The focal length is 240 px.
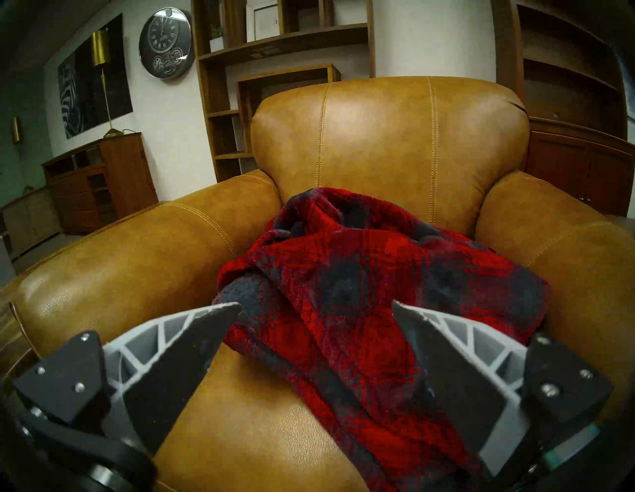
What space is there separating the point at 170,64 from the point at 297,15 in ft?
3.600

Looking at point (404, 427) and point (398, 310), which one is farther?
point (404, 427)

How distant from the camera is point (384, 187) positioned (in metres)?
0.577

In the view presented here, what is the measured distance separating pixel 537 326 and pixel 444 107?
546 mm

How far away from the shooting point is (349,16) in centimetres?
130.2

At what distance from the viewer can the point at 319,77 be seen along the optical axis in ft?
4.788

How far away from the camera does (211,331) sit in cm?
9.1

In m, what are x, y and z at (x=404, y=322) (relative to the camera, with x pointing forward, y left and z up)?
(0.100, -0.039, -0.034)

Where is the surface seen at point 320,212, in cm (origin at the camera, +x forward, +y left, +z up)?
(36.8, -1.0, 4.5)

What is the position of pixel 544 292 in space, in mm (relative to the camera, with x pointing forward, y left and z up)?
(211, -239, -53)

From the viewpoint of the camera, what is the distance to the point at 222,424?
0.242 m

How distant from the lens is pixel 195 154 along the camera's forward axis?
2.069 metres

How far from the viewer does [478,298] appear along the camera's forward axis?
0.219 m

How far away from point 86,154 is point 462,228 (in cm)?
362.0

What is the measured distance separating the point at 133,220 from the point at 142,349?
458 mm

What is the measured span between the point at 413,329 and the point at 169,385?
0.289ft

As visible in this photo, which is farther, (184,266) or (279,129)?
(279,129)

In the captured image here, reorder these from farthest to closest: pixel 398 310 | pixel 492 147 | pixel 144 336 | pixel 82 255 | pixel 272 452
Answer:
pixel 492 147 → pixel 82 255 → pixel 272 452 → pixel 398 310 → pixel 144 336

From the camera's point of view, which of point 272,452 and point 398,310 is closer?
point 398,310

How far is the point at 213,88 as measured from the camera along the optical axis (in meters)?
1.565

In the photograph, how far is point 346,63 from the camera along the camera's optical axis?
143.7 cm

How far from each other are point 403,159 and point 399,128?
8.0cm

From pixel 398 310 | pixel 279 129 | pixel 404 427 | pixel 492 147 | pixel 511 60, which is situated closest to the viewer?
pixel 398 310
